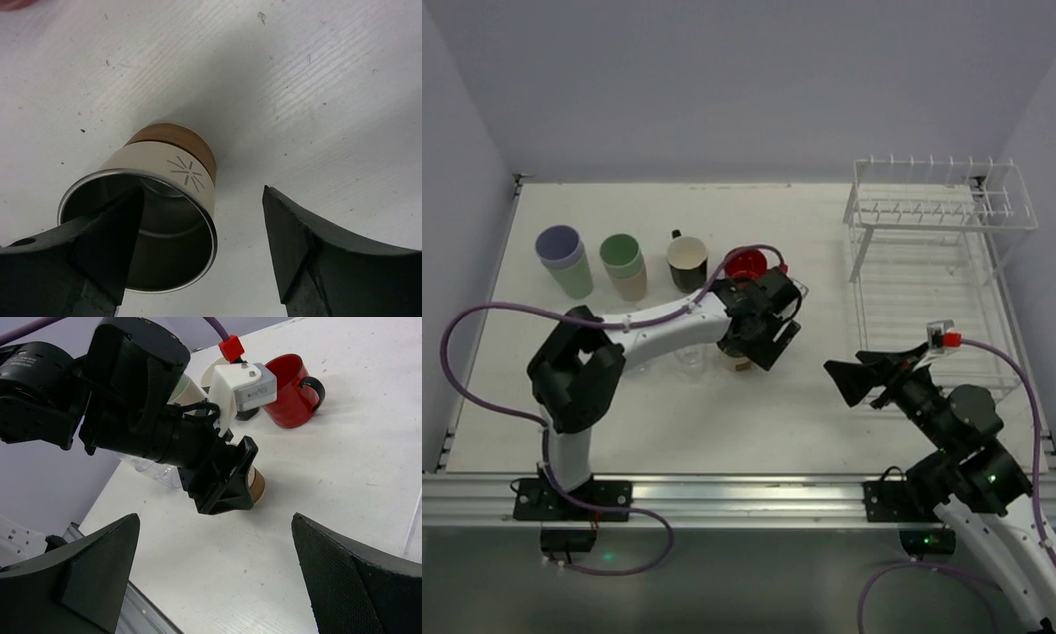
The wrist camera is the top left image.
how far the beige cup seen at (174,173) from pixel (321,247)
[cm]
Roughly 6.8 cm.

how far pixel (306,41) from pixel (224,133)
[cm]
Roughly 7.7 cm.

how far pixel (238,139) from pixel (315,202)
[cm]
Roughly 8.2 cm.

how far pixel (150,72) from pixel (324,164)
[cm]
Roughly 13.9 cm.

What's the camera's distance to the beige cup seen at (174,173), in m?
Roughly 0.117 m.

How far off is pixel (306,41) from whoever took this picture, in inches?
Roughly 6.1 in.

